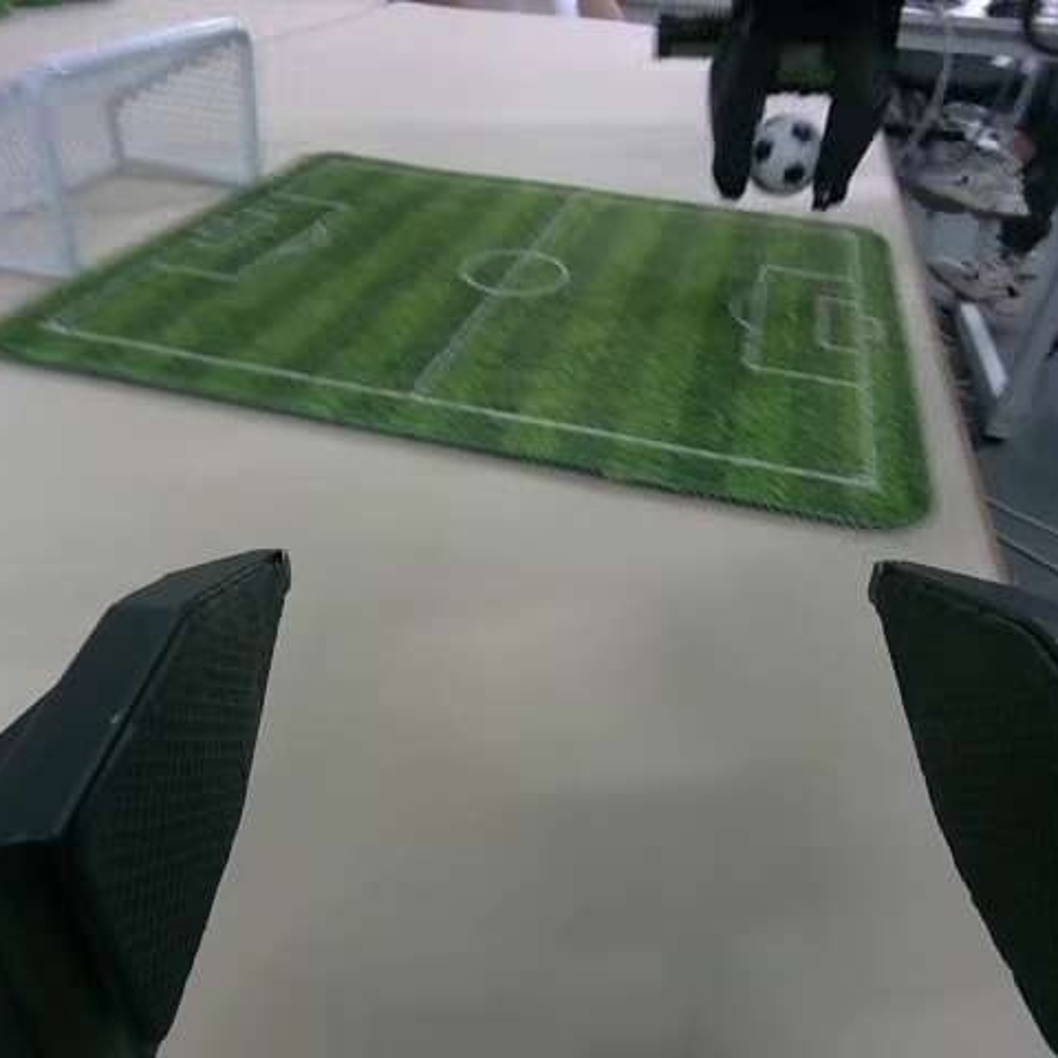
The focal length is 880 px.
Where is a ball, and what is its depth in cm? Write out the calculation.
Location: (783, 153)
Endpoints: (755, 147), (815, 159)
Size in pixels = sqrt((815 - 755)^2 + (159 - 147)^2) = 61 px
True size ≈ 2.0 cm
Distance from the camera = focal length * true size / size in pixels = 880 * 2.0 / 61 = 28.9 cm
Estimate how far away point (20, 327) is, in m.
0.229
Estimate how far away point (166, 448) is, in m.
0.189
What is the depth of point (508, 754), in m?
0.127
